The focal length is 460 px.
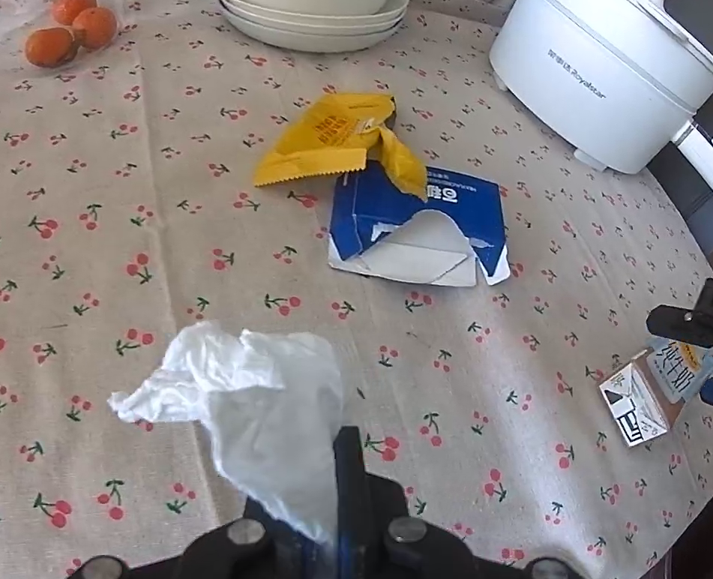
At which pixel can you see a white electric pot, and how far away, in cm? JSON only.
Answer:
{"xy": [600, 77], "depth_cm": 33.9}

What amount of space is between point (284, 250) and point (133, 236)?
0.273 ft

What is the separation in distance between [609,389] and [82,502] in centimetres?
28.6

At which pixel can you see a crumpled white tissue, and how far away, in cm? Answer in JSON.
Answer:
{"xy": [263, 400], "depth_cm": 9.9}

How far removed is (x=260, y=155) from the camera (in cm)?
28.2

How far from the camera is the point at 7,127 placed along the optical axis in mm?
234

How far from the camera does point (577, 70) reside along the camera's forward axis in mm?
348

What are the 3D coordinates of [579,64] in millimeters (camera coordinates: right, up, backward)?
(201, 204, -344)

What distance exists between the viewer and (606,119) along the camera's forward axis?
36.5cm

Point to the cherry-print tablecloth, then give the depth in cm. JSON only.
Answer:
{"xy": [44, 302], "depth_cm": 19.1}

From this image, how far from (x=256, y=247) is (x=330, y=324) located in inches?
2.30

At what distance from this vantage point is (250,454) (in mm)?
93

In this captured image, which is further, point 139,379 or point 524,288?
point 524,288

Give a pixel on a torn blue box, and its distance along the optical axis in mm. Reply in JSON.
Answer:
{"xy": [420, 221], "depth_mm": 256}

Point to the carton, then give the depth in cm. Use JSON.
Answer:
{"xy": [645, 400], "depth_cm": 22.4}

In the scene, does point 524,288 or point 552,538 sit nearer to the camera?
point 552,538

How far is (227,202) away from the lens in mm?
256

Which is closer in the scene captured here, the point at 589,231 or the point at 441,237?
the point at 441,237

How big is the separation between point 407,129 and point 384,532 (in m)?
0.303

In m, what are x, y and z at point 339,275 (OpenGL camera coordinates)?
(-0.009, 0.008, -0.253)

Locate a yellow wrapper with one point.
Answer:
(337, 138)

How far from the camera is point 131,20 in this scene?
0.327m

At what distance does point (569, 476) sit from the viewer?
21.2cm
